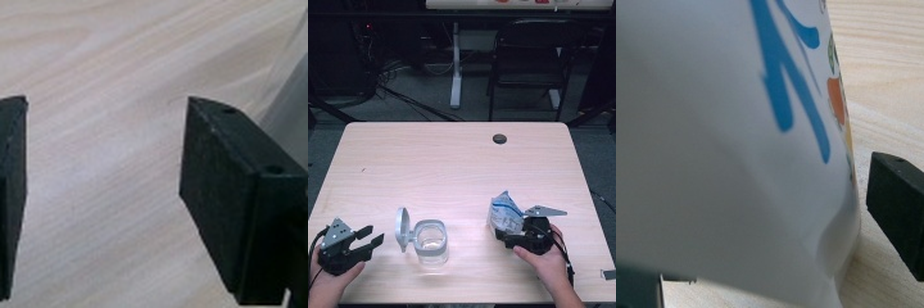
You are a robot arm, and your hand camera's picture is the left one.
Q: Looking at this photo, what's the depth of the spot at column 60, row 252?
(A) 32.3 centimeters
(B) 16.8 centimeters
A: B
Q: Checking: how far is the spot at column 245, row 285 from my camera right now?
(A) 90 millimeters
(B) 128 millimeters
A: A
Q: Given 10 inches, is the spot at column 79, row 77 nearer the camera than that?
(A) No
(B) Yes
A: B
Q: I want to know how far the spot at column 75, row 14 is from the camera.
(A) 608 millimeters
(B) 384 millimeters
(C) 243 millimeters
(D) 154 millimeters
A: C
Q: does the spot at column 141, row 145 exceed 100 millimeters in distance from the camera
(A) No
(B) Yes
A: B
